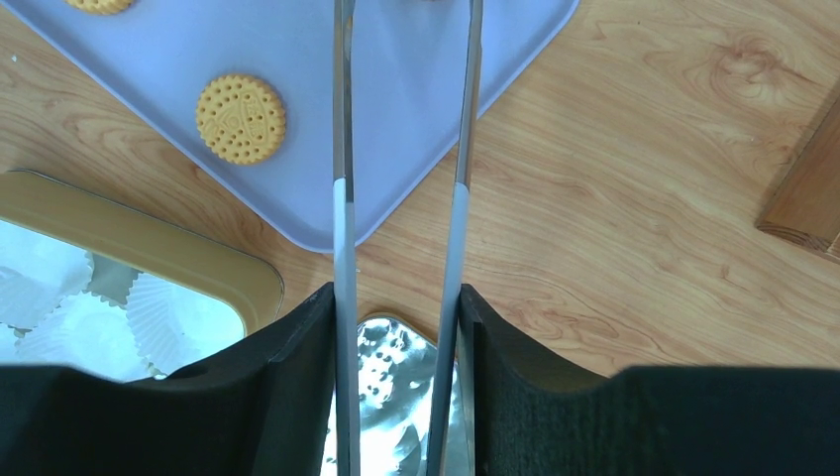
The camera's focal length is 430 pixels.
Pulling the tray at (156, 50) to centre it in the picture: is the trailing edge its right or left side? Left
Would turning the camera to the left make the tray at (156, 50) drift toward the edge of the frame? No
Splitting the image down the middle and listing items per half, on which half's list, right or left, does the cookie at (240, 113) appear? Left
